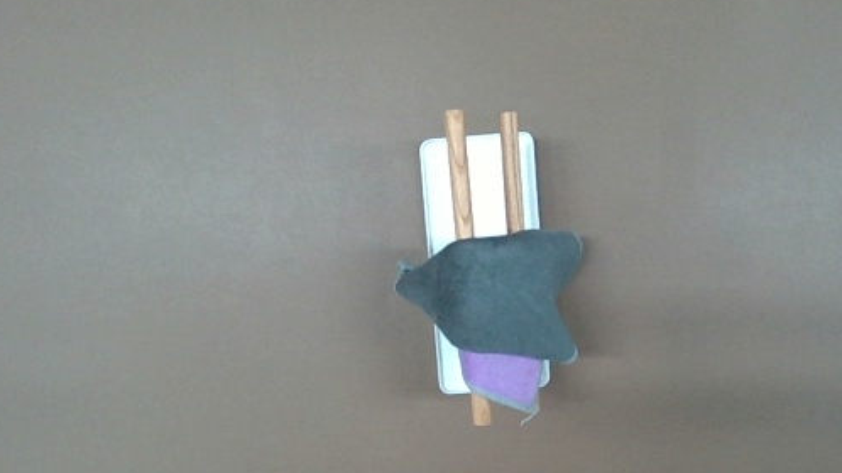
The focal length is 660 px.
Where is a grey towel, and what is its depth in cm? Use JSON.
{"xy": [489, 289], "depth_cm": 48.8}
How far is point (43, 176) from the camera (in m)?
0.614
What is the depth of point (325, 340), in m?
0.630
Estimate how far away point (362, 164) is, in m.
0.616
